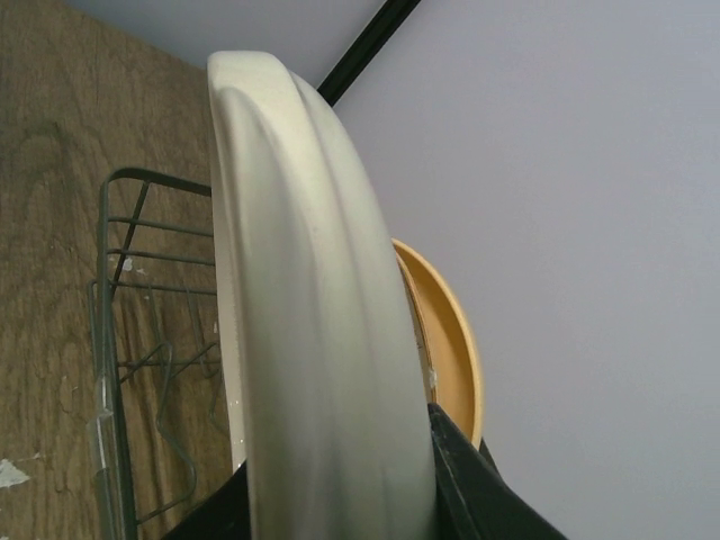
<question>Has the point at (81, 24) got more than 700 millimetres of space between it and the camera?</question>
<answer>no</answer>
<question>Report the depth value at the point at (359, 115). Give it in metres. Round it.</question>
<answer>The depth is 0.73 metres.</answer>
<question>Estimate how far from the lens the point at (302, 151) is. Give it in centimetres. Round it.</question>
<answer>Roughly 7 centimetres.</answer>
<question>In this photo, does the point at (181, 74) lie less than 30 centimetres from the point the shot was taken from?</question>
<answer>no</answer>
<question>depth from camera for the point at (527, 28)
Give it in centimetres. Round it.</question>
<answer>It's 54 centimetres away.</answer>
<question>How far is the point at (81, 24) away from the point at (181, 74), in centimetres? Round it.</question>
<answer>It's about 11 centimetres.</answer>
